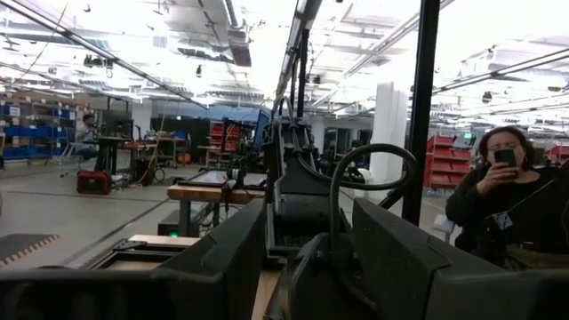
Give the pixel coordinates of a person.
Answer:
(502,204)

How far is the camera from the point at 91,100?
548.7 cm

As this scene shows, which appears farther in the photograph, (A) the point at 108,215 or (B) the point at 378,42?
(B) the point at 378,42

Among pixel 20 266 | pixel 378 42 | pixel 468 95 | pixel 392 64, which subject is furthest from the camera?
pixel 468 95

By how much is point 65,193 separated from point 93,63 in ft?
7.995

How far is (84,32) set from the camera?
4698 mm

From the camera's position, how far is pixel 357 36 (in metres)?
4.196

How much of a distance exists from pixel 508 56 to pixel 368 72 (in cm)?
202.6

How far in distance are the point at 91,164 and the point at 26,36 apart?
227.8 cm

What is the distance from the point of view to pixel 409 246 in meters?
0.069

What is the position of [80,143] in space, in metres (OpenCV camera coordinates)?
(-3.786, -0.345, 5.246)

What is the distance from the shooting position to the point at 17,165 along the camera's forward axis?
200.02 inches

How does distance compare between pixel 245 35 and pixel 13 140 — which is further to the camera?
pixel 13 140

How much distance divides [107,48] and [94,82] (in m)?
0.889

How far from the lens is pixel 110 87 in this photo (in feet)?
18.220

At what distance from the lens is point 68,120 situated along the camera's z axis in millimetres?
5329

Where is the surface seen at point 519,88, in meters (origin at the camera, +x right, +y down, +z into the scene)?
(4.025, -1.274, 4.911)

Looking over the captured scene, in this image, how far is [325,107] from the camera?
5.591m
